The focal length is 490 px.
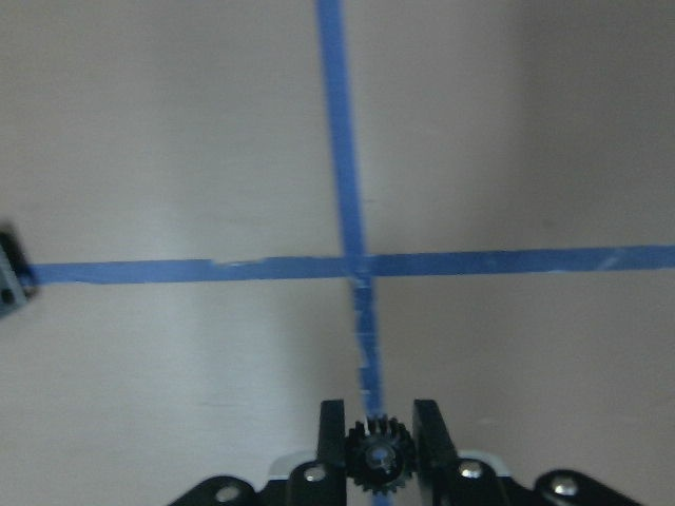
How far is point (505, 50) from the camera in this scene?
0.629 feet

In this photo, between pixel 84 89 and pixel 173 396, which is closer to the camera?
pixel 84 89

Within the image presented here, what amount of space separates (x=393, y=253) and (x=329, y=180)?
0.042 meters

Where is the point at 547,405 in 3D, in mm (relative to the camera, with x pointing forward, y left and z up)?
(223, -95, -69)

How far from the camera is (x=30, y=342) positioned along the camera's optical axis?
0.793 feet

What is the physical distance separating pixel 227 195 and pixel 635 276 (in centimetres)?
17.8

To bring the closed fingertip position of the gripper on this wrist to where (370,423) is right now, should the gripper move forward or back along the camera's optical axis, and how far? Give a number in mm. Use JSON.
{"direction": "back", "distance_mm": 20}

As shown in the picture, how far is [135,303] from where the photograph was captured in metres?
0.232

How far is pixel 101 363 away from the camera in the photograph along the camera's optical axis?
0.241 meters

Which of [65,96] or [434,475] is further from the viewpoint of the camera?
[65,96]

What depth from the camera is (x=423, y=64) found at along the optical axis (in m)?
0.196

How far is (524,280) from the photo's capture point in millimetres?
211

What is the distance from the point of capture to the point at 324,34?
0.645ft

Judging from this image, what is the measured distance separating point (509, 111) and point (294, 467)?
0.156 metres

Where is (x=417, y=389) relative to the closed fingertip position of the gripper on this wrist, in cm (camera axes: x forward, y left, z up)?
(6.7, -2.3, -0.5)

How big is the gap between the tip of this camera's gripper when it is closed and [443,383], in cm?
7.4

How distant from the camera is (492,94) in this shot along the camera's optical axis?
0.196 metres

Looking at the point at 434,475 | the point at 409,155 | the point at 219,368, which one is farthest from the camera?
the point at 219,368

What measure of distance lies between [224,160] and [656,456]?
23.7 centimetres

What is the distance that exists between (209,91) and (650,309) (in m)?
0.209

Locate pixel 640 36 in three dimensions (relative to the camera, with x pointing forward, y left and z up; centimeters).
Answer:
(18.6, -11.5, 8.4)

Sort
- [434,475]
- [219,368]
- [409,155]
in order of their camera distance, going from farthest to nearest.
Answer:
1. [219,368]
2. [409,155]
3. [434,475]

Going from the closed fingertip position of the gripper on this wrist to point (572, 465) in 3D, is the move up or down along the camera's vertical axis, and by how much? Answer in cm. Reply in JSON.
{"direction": "down", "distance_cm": 4.1}

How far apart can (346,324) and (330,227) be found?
4.5cm

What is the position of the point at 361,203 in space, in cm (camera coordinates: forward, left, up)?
(21.0, -0.9, 2.2)

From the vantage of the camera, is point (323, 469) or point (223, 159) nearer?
point (323, 469)

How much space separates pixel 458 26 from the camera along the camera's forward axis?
0.191m
